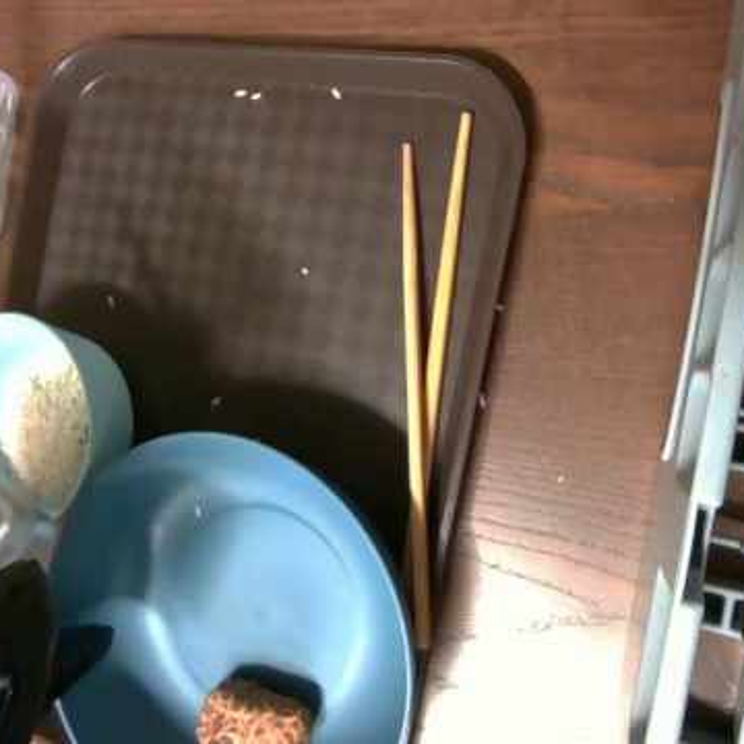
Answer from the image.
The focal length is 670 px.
Q1. Which side of centre would the brown tray at 209,257 appear on in a copy of this photo wrongly mirrored left-to-right twice, left or right?
A1. Left.

Q2. Would pulling the blue plate at 218,556 to the left bring it closer to the centre of the photo?
A2. No.

Q3. If horizontal pixel positions are counted from the image's right edge, is the light-blue cup at 7,337's value smaller or larger than the gripper's?
A3. Larger.

